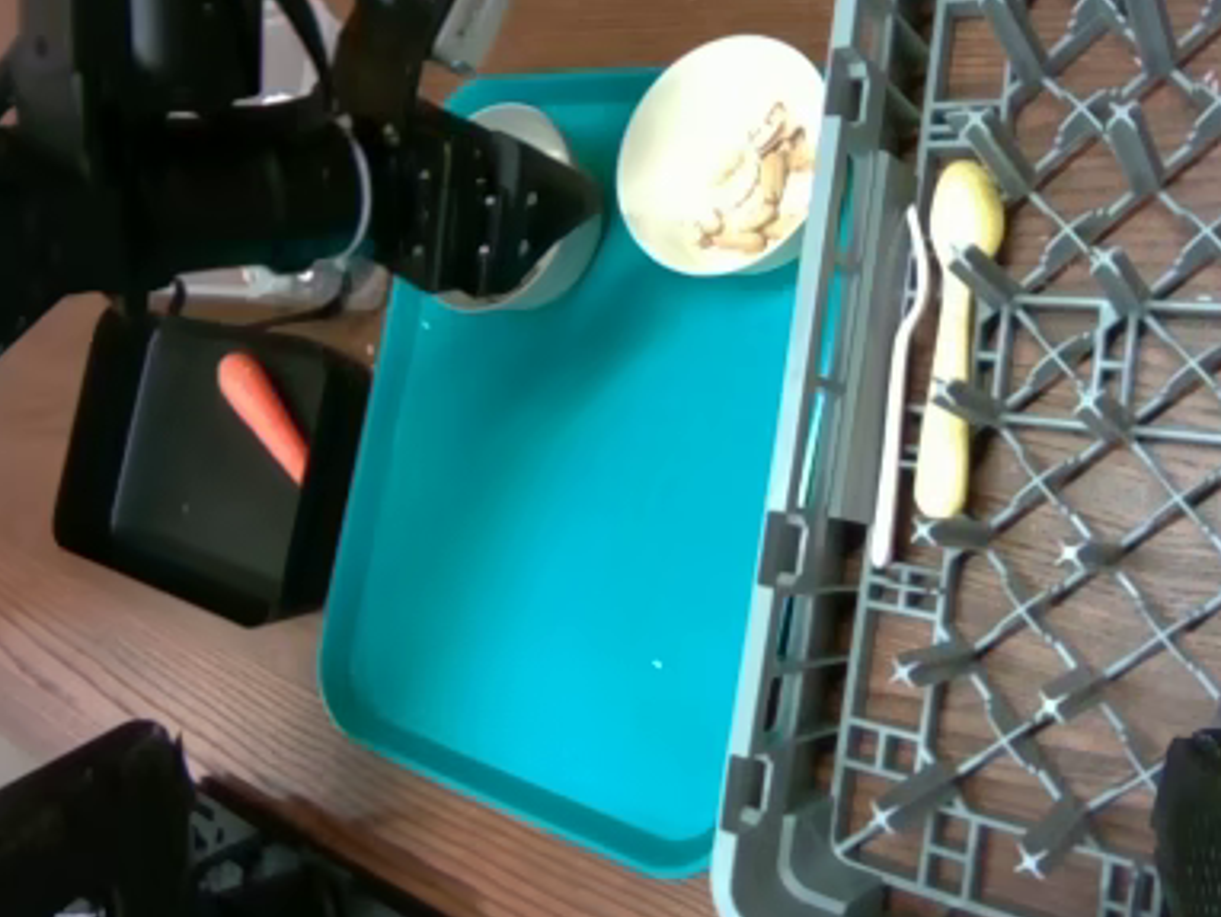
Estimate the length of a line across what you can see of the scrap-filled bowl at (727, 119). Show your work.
Real size ≈ 11.6 cm
Edge pixels: (719, 39), (719, 273)
Apparent size = 273 − 39 = 234 px
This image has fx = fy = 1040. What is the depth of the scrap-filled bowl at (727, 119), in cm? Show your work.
Depth = focal length × real size ÷ apparent size = 1040 × 11.6 ÷ 234 = 51.6 cm
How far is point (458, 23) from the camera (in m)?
0.409
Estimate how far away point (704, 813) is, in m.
0.498
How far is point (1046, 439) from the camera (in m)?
0.438
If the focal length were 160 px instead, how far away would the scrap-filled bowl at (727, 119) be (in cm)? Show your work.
Depth = focal length × real size ÷ apparent size = 160 × 11.6 ÷ 234 = 7.9 cm
